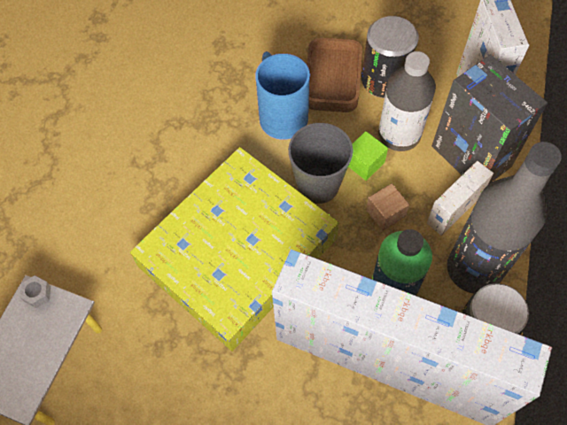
The block @ (387,206) lies at roughly 0.95 metres from the camera.
The bottle @ (503,222) and the mug @ (283,81) are 0.42 metres apart.
The real-world distance between the spot at (12,286) and the block @ (387,206) is approximately 0.54 metres.
The spot at (58,320) has a depth from the camera of 0.84 metres.
From where the picture was taken, the mug @ (283,81) is about 1.04 metres away.
Depth-wise, of the bottle @ (503,222) and the box @ (486,119), the nearer is the bottle.
The spot at (512,168) appears at a camera distance of 1.02 metres.
The vector from the box @ (486,119) to the spot at (244,266) has a length of 0.36 metres.
